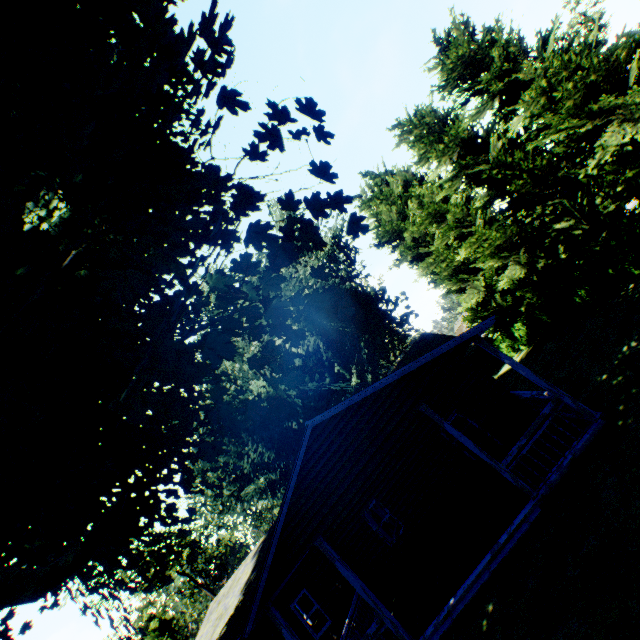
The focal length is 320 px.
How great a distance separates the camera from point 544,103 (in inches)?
460

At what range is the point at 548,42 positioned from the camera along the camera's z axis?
11.8 meters

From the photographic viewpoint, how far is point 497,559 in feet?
25.8

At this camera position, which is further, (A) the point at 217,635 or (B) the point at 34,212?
(A) the point at 217,635

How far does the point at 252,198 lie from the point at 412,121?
15.7m

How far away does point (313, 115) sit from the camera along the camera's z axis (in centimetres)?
517

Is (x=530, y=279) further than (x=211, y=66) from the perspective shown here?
Yes

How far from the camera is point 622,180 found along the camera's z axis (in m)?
11.3

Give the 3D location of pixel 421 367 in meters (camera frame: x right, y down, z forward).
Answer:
(3.01, 1.41, 9.49)

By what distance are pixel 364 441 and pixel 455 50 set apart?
15831mm

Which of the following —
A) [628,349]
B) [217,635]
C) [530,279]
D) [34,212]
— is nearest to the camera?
[34,212]

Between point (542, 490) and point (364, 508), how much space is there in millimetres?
7809

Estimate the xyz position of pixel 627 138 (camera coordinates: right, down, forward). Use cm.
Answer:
(1001, -591, 1041)

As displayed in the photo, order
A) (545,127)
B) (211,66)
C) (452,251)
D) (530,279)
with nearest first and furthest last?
(211,66) < (545,127) < (530,279) < (452,251)

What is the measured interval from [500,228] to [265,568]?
819 inches

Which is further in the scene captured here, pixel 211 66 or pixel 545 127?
pixel 545 127

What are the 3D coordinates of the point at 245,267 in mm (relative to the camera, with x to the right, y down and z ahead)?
(-1034, -729, 4441)

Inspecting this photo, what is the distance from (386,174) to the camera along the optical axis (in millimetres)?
38906

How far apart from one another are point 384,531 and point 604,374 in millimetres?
14417

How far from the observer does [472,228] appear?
818 inches

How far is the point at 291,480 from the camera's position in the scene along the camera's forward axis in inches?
371

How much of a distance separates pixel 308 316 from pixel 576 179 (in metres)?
15.6

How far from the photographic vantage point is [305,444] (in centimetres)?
954
